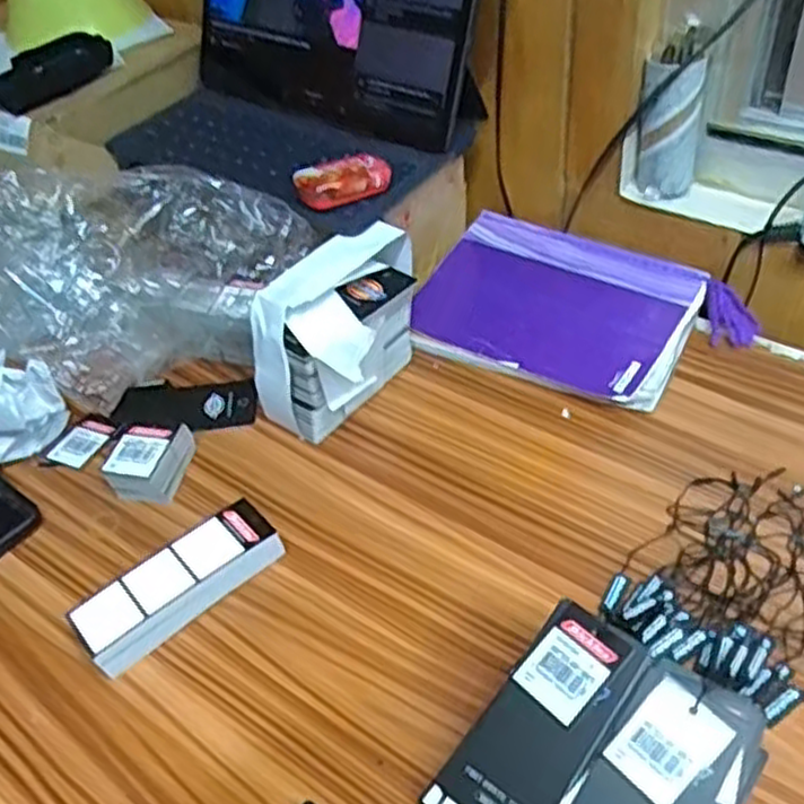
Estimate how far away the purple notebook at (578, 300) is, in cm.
64.8
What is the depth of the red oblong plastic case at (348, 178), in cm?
60.7
